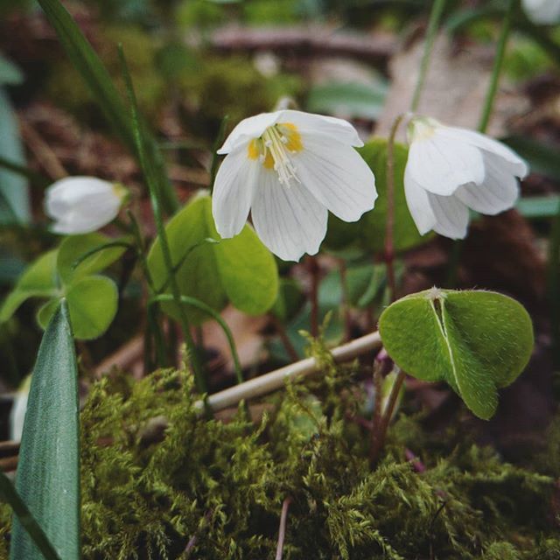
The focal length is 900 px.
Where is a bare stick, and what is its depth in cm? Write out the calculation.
Position in the image: (288, 374)
Opposite edges: (199, 409), (379, 339)
Size in pixels = sqrt((379 - 199)^2 + (409 - 339)^2) = 193 px
True size: about 2.6 cm
Distance = focal length * true size / size in pixels = 900 * 2.6 / 193 = 12.1 cm
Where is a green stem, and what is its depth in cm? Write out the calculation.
Position in the image: (161, 229)
Opposite edges: (119, 45), (200, 392)
Size in pixels = sqrt((200 - 119)^2 + (392 - 45)^2) = 356 px
True size: about 4.6 cm
Distance = focal length * true size / size in pixels = 900 * 4.6 / 356 = 11.6 cm
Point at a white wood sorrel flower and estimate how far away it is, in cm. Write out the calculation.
Position in the image: (290, 180)
Opposite edges: (212, 199), (364, 163)
Size in pixels = sqrt((364 - 212)^2 + (199 - 163)^2) = 156 px
True size: about 2.0 cm
Distance = focal length * true size / size in pixels = 900 * 2.0 / 156 = 11.5 cm
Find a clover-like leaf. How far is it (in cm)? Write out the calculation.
Position in the image: (459, 342)
Opposite edges: (379, 321), (528, 360)
Size in pixels = sqrt((528 - 379)^2 + (360 - 321)^2) = 154 px
True size: about 1.8 cm
Distance = focal length * true size / size in pixels = 900 * 1.8 / 154 = 10.5 cm
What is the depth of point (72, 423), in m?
0.10
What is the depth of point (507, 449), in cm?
13.2
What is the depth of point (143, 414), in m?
0.12
